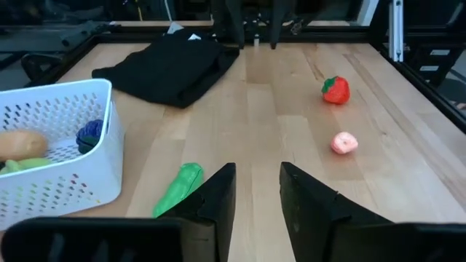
Which side should I shove the potato from, right or left, so it slides out of the frame across the closer side edge?
right
If a level laser beam moves downward across the image from its top, which of the strawberry at (336, 89) or the potato does it cross first?
the strawberry
Is this statement true or false: the green pod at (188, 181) is not to the right of the strawberry at (336, 89)?
true
With only leftward moves allowed in the camera's view, which of the potato or the strawberry at (336, 89) should be moved to close the gap between them?
the strawberry
Fill the blank with right or left so the sentence is correct for the camera view: 'The gripper is not to the ___ of the green pod.'
left
